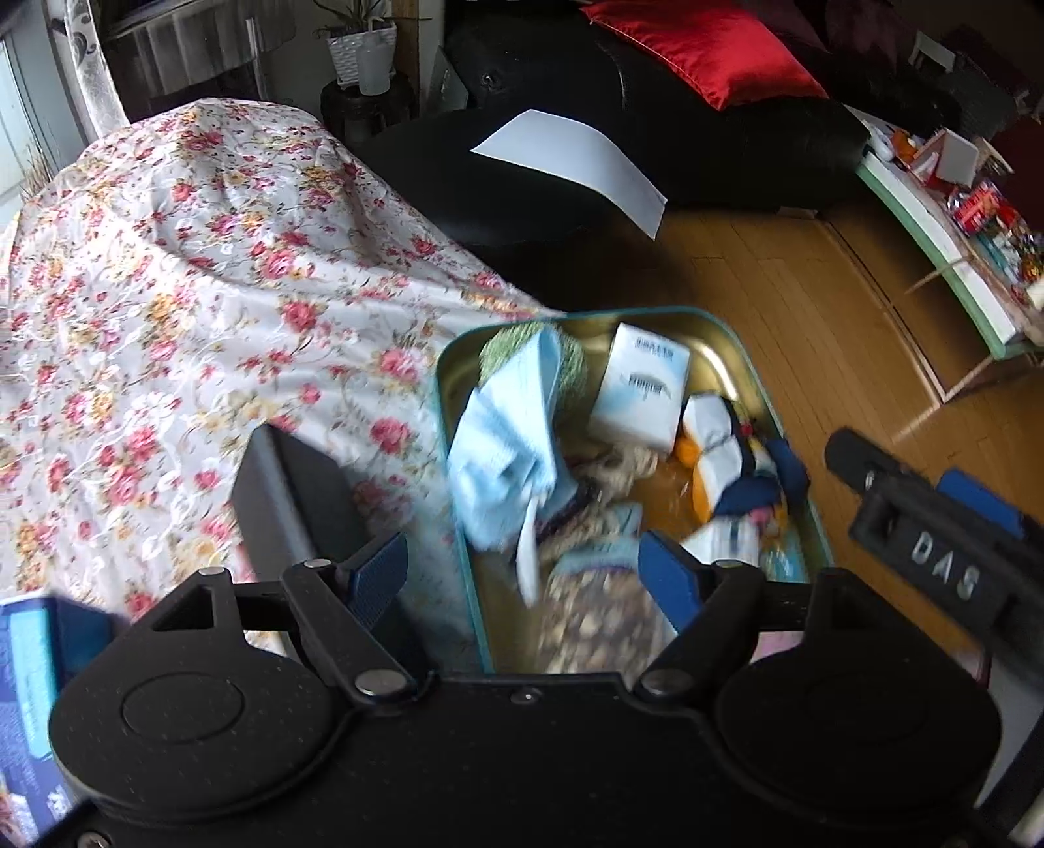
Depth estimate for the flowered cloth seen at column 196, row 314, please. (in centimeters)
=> It's about 28 cm away.
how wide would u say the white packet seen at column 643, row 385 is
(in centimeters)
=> Maybe 5 cm.
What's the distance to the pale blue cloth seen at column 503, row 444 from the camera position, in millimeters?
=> Around 188 mm.
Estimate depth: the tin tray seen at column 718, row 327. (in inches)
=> It's about 12 in away.
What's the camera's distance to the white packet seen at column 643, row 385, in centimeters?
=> 28 cm or so.
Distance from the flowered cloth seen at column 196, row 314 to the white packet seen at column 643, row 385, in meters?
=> Best guess: 0.30 m.
